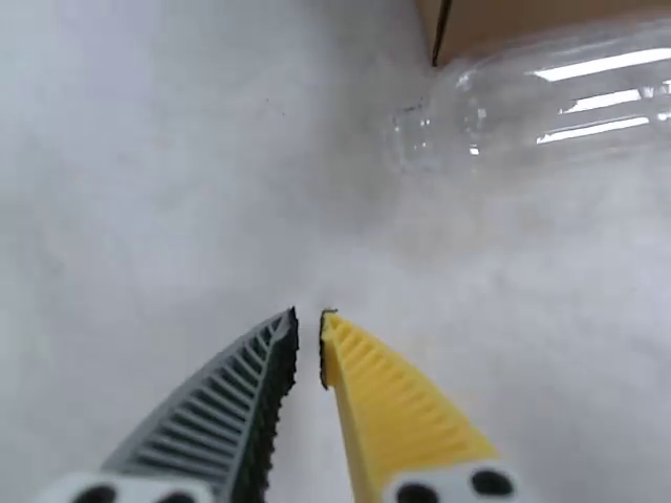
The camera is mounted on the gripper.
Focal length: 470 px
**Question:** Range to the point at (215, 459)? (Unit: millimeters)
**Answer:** Maybe 77mm.

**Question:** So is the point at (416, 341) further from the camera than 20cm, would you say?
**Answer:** nope

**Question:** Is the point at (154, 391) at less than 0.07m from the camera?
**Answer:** nope

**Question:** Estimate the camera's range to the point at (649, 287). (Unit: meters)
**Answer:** Approximately 0.142m.

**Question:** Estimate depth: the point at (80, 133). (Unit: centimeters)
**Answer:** It's roughly 16.5cm from the lens.

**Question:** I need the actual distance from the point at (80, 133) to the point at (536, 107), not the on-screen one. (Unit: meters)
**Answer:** I'd say 0.154m.

